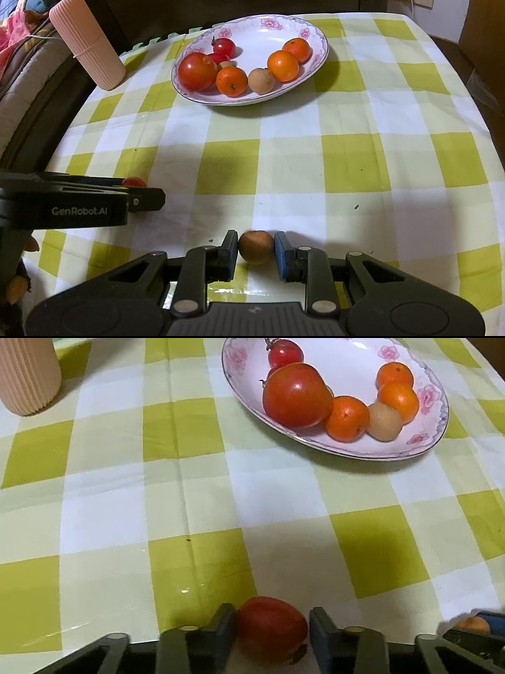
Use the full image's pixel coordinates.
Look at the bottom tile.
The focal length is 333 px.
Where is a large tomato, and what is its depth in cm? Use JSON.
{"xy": [297, 395], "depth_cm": 18.4}
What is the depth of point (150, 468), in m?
0.200
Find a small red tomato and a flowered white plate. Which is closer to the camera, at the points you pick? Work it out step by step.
Small red tomato: at (271, 632), depth: about 14.0 cm
Flowered white plate: at (365, 341), depth: about 26.9 cm
Comparison: 14.0 < 26.9
Closer to the camera: small red tomato
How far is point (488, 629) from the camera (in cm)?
16.5
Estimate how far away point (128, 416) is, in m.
0.216
